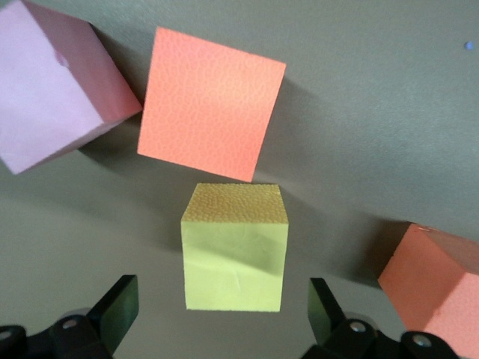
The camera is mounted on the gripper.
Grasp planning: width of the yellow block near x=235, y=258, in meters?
0.059 m
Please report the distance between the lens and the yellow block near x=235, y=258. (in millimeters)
167 mm
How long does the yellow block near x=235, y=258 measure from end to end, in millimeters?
83 mm
